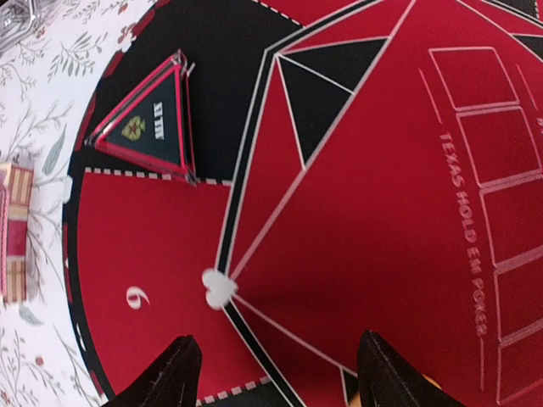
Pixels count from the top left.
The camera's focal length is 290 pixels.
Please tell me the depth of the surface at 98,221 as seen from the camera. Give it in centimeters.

13.1 centimeters

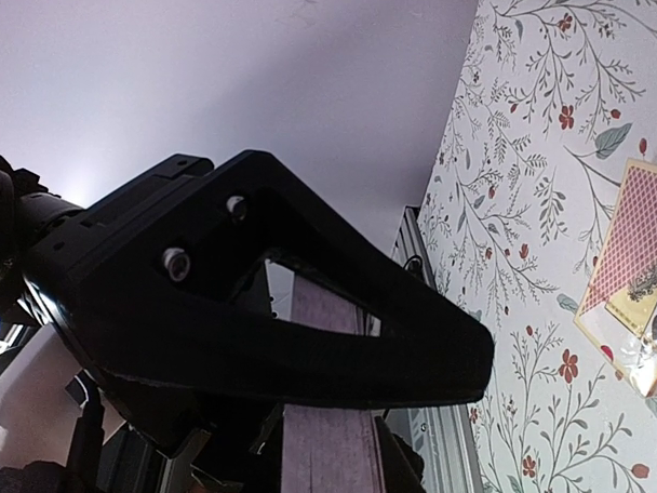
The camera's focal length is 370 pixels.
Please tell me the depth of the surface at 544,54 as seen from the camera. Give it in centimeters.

22.8 centimeters

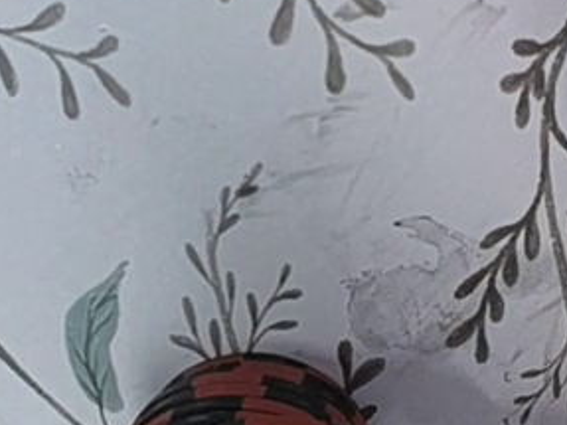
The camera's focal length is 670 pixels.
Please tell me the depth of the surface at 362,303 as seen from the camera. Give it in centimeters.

10.6 centimeters

